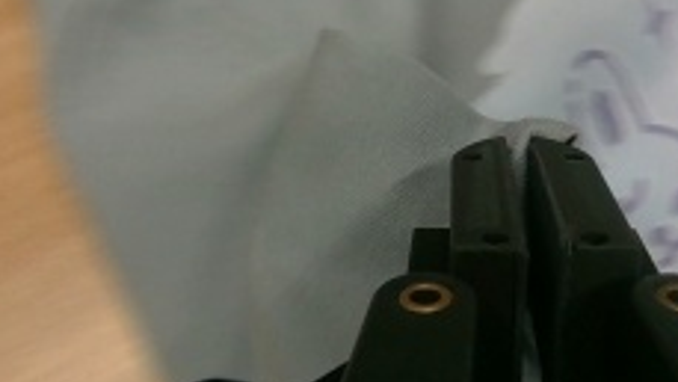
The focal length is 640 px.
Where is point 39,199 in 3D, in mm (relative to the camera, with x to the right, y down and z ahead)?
(-71, 2, 169)

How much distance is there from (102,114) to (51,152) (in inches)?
0.59

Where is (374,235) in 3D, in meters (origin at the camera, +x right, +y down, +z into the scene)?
(0.007, 0.008, 0.125)

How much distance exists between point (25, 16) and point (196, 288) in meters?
0.100

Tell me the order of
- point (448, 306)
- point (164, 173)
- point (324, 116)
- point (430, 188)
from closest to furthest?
point (448, 306) → point (430, 188) → point (324, 116) → point (164, 173)

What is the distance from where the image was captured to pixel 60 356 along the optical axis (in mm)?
154

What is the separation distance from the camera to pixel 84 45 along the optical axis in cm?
18.4

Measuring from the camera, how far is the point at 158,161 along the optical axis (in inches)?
6.58

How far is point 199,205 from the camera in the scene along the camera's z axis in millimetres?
158

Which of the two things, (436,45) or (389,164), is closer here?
(389,164)

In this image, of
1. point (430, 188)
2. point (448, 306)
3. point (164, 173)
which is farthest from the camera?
point (164, 173)

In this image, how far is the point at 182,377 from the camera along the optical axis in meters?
0.136

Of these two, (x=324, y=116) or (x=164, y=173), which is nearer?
(x=324, y=116)

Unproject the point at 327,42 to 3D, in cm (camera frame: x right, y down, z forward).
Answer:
(-0.3, -3.7, 16.2)

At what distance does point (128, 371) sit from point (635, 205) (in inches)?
4.67

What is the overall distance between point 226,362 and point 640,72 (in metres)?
0.115

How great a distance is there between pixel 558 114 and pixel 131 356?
10.8cm

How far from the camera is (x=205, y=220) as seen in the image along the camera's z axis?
6.09 inches

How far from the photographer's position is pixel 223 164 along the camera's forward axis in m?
0.161

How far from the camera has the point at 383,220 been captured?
0.125 meters

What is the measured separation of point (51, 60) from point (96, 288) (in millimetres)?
66

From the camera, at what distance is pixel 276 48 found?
6.86 inches

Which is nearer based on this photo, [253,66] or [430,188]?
[430,188]
